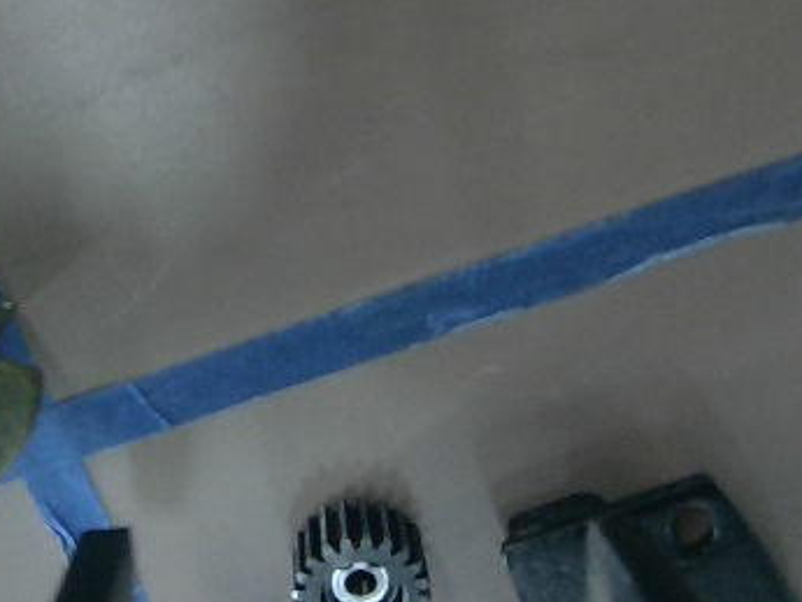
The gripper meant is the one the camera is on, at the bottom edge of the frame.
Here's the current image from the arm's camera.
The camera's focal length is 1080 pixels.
Question: I want to know the distance between the gripper fingertips and the small toothed bearing gear. Roughly is fine.
Answer: 11 mm

